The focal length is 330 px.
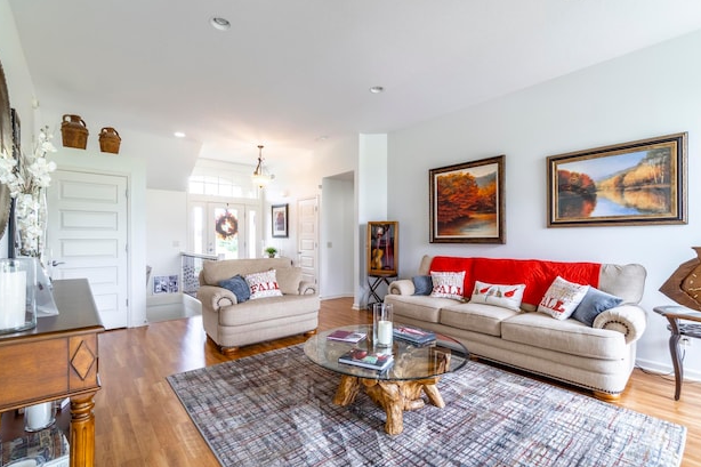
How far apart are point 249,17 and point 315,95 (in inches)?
55.3

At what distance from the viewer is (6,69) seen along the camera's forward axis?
2231 millimetres

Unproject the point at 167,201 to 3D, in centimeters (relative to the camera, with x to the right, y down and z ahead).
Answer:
(-394, -68, 700)

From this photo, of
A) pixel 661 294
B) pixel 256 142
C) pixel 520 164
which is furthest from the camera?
pixel 256 142

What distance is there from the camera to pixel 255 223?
27.4 feet

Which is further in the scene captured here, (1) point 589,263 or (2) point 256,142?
(2) point 256,142

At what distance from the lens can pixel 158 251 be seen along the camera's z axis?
6.90 metres

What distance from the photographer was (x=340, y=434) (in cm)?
191

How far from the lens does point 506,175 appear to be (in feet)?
12.8

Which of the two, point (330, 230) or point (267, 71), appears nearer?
point (267, 71)

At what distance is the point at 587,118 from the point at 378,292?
3562 millimetres

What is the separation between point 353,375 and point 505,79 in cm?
334

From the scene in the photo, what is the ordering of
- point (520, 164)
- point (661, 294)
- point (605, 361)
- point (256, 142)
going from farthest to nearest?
point (256, 142) → point (520, 164) → point (661, 294) → point (605, 361)

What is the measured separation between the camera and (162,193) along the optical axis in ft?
22.8

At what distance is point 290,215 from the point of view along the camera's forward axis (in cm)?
726

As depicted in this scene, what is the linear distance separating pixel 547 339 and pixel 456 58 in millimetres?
2571

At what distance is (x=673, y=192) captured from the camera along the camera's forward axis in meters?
2.80

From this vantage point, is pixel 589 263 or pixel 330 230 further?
pixel 330 230

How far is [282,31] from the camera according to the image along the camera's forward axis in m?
2.61

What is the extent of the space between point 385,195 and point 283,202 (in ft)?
9.72

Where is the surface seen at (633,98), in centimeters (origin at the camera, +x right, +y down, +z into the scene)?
(261, -124, 302)

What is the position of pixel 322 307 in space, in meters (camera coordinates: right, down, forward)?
(-0.48, 1.26, 5.52)

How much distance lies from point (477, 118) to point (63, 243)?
5.31m
